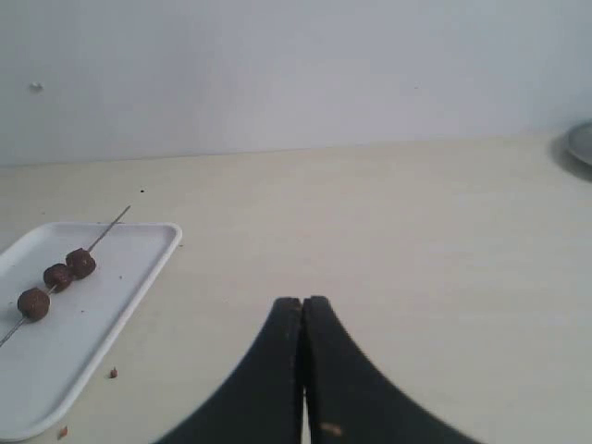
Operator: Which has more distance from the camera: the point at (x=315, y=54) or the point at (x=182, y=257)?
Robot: the point at (x=315, y=54)
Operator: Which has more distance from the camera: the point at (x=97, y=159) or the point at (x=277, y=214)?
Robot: the point at (x=97, y=159)
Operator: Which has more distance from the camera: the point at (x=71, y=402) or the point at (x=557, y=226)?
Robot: the point at (x=557, y=226)
